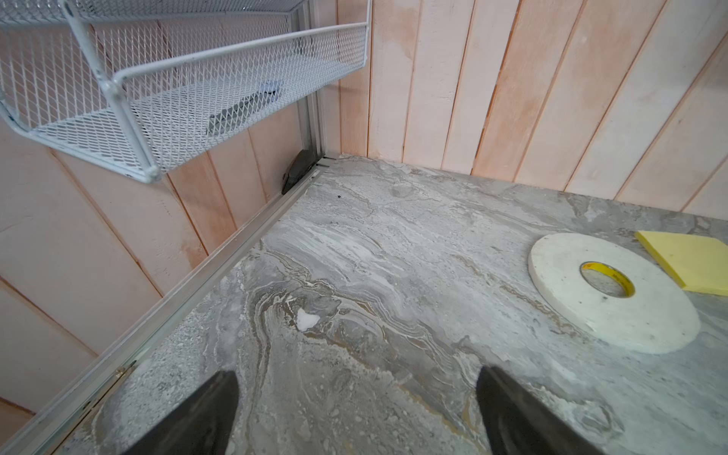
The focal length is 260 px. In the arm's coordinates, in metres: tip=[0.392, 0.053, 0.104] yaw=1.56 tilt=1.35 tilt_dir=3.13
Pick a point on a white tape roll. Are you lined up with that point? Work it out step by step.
White tape roll: pixel (650, 323)
Spot straight below the gripper: (358, 449)
Offset right in the picture ≈ 0.241 m
Offset up in the picture ≈ 0.074 m
Picture right, in the arm's axes = (cos(yaw), sin(yaw)) = (cos(1.56), sin(1.56)) = (0.011, 1.000)
Picture up, in the arm's axes = (-sin(yaw), cos(yaw)) = (-1.000, 0.011)
Move = offset right · picture right + offset up · picture up = 0.241 · (0.011, 1.000) + 0.074 · (-1.000, 0.011) = (-0.071, 0.242) m
Goal = tip + move = (0.392, 0.053) + (-0.071, 0.242) = (0.321, 0.295) m
Length of the move = √((-0.071)² + 0.242²) = 0.252 m
Lined up (within 0.02 m)? 0.252 ≥ 0.02, so no
